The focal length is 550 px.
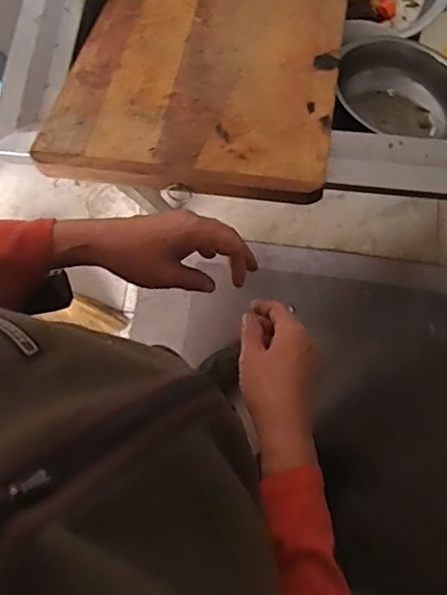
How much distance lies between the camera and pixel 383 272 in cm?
140.7

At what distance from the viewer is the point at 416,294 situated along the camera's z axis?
1.385 metres

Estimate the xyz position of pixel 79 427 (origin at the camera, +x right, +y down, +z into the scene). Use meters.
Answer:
(-0.064, 0.056, 0.283)

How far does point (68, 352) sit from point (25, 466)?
2.97 inches

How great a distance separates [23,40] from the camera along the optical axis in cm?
74.8

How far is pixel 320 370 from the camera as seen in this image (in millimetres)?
1453

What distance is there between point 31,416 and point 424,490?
1460 millimetres

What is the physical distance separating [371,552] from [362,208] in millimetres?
863

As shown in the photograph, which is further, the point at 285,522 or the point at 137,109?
the point at 137,109

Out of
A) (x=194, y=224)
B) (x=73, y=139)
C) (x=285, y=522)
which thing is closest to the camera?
(x=285, y=522)

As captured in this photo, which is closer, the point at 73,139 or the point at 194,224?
the point at 194,224

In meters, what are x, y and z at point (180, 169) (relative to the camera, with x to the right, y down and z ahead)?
(-0.048, -0.151, 0.630)

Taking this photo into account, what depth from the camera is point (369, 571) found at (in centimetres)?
146.1

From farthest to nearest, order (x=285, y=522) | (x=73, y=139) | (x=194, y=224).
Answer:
(x=73, y=139) → (x=194, y=224) → (x=285, y=522)

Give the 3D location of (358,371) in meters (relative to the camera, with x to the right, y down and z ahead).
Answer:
(0.357, 0.181, 1.461)

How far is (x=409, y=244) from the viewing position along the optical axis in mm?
1465

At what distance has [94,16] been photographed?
0.757 meters

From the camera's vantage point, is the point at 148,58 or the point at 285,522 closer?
the point at 285,522

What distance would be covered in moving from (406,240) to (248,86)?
36.14 inches

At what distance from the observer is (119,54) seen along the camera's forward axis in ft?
2.373

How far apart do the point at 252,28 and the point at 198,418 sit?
60.2 cm

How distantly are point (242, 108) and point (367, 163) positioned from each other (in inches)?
6.78

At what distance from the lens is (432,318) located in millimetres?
1412
